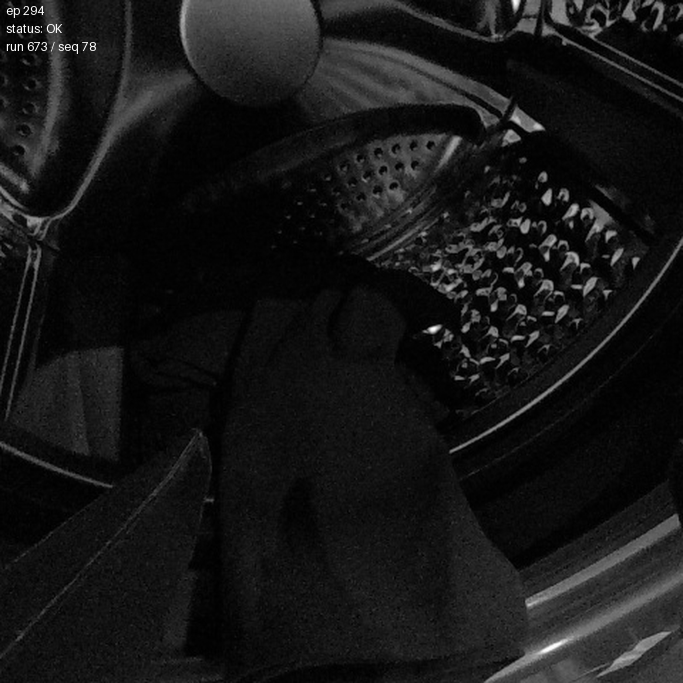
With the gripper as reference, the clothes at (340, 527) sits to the left.
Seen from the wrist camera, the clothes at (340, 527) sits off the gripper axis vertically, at 13 cm down.
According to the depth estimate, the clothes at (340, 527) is 25 cm from the camera.
